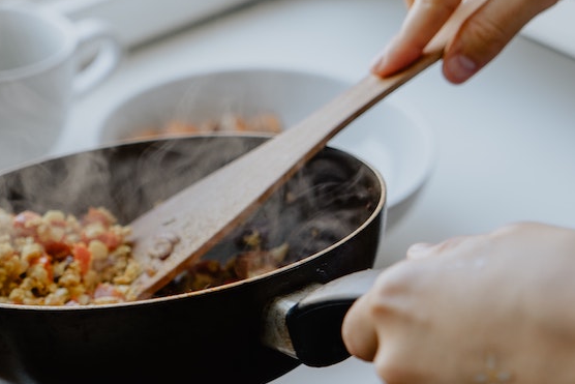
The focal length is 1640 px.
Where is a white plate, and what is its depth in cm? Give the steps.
Position in the image: (291, 102)
Endpoints: (132, 93), (433, 149)
Span in the image = sqrt((433 - 132)^2 + (149 - 93)^2) = 306 px
True span ≈ 17.5 cm
Distance from the camera = focal length * true span / span in the image = 1640 * 17.5 / 306 = 93.8 cm
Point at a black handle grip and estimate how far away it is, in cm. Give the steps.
Position in the image: (326, 319)
Endpoints: (300, 359), (368, 269)
Span in the image = sqrt((368 - 300)^2 + (359 - 269)^2) = 113 px
True span ≈ 4.5 cm
Distance from the camera = focal length * true span / span in the image = 1640 * 4.5 / 113 = 65.3 cm
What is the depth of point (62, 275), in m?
0.754
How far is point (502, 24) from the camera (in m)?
0.791
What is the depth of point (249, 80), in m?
0.964
